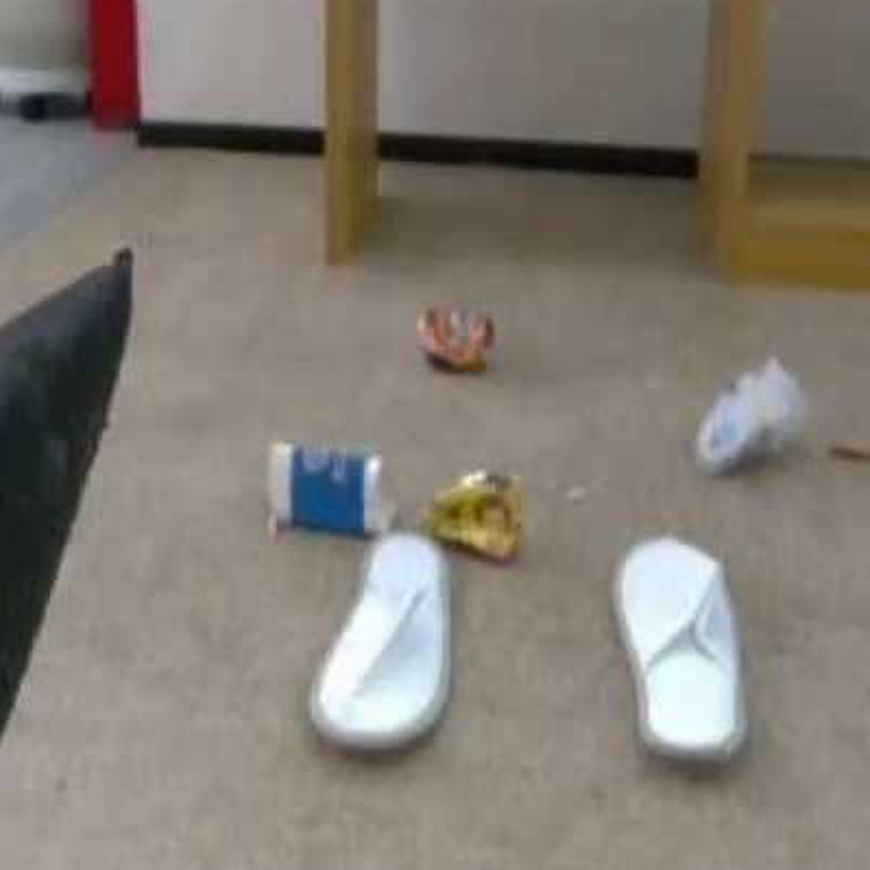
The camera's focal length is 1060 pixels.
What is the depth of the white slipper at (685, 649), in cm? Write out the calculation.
Physical size ≈ 9.3 cm
Opposite edges: (630, 660), (737, 640)
Size in pixels = √((737 − 630)² + (660 − 640)²) = 109 px
Depth = focal length × physical size ÷ size in pixels = 1060 × 9.3 ÷ 109 = 90.4 cm
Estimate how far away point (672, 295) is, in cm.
163.8
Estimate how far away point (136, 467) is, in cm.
114.4
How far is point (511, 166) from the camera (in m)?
2.259
